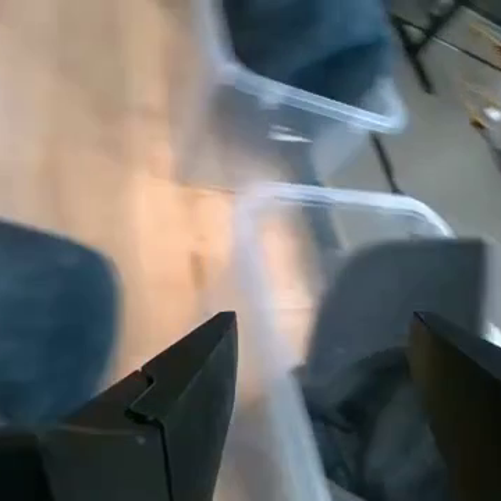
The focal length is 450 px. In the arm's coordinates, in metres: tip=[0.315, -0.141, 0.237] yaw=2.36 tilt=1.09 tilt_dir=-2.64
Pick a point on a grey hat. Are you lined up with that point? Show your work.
Grey hat: at (393, 320)
Going straight down, the gripper lands at: (114, 492)
Error right in the picture ≈ 0.150 m
Error up in the picture ≈ 0.110 m
Picture right, in the arm's axes = (cos(yaw), sin(yaw)) = (cos(2.36), sin(2.36)) = (-0.710, 0.704)
Picture up, in the arm's axes = (-sin(yaw), cos(yaw)) = (-0.704, -0.710)
Move = error right * picture right + error up * picture up = 0.150 * (-0.710, 0.704) + 0.110 * (-0.704, -0.710) = (-0.184, 0.027) m
Goal = tip + move = (0.315, -0.141) + (-0.184, 0.027) = (0.131, -0.114) m
Length of the move = sqrt((-0.184)^2 + 0.027^2) = 0.186 m
Lined up (within 0.02 m)? 0.186 >= 0.02, so no
